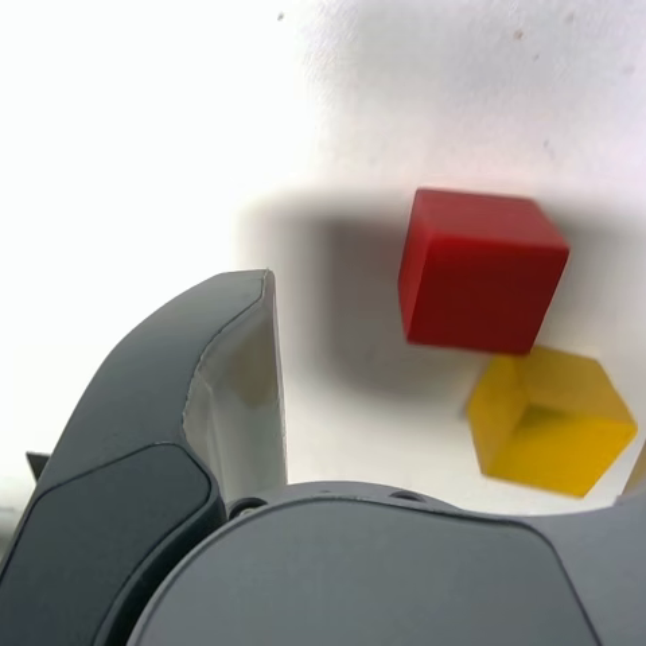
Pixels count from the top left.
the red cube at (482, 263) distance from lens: 154 mm
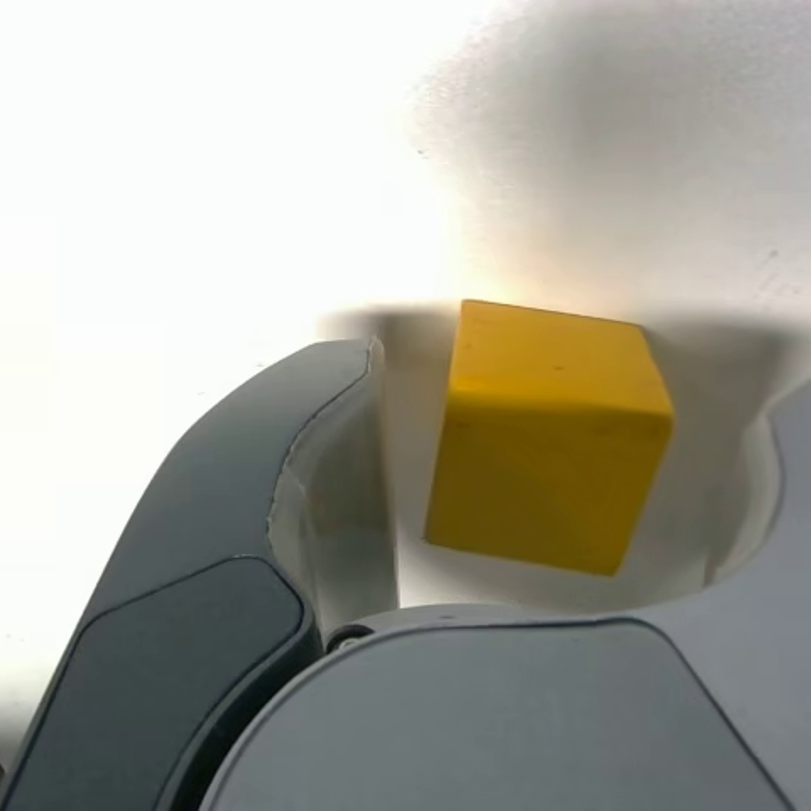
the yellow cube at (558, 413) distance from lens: 113 mm
